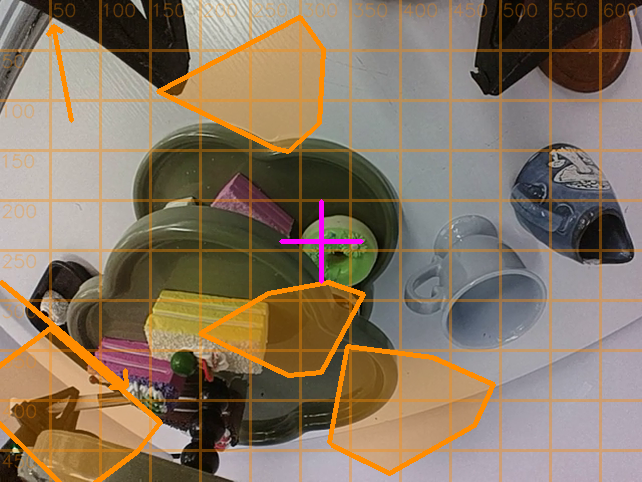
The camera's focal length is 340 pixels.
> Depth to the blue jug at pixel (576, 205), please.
20.7 cm
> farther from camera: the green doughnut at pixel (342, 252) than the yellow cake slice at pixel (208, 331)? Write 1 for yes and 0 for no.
1
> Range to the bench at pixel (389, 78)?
23.4 cm
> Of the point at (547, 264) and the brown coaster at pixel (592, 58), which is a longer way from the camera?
The point at (547, 264)
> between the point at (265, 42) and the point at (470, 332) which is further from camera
The point at (470, 332)
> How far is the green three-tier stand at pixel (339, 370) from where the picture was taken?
22.3 cm
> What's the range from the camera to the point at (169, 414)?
23.4 cm
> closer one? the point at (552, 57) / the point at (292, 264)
The point at (292, 264)
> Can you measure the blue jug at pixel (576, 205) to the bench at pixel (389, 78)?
16.9 cm
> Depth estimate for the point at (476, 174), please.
27.3 cm
